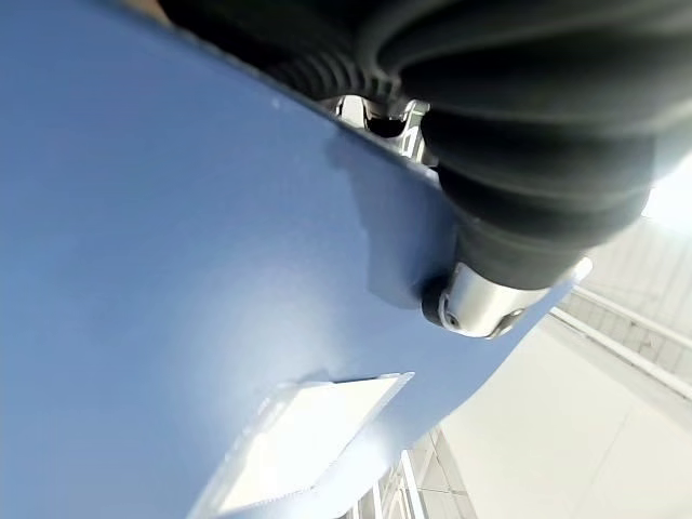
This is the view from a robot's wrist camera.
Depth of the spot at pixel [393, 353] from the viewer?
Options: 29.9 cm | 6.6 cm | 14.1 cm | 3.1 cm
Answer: 14.1 cm
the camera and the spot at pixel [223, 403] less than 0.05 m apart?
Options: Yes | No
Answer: No
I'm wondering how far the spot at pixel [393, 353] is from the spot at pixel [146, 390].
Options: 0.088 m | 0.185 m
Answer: 0.088 m
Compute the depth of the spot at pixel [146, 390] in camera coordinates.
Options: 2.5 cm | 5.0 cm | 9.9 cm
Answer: 9.9 cm
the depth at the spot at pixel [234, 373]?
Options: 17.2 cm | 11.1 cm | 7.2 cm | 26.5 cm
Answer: 11.1 cm
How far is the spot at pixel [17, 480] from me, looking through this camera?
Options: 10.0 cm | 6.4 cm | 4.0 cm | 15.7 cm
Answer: 10.0 cm
